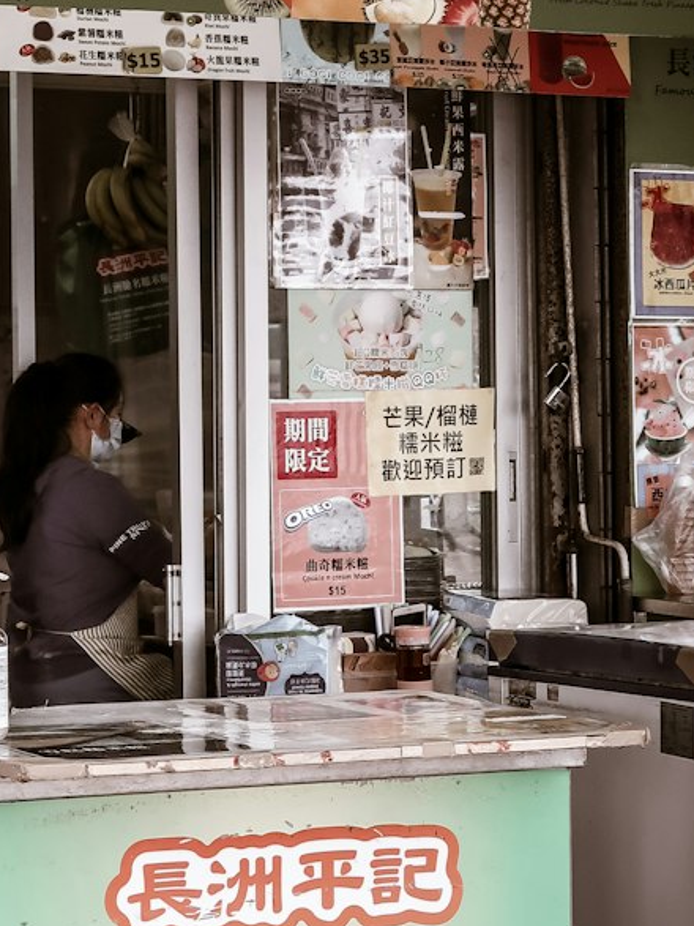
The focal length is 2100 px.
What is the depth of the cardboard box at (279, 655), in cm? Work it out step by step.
Edge pixels: (217, 655), (342, 655)
Real size ≈ 33.1 cm
Size in pixels = 342 - 217 = 125 px
Distance = focal length · real size / size in pixels = 2100 · 33.1 / 125 = 556.1 cm
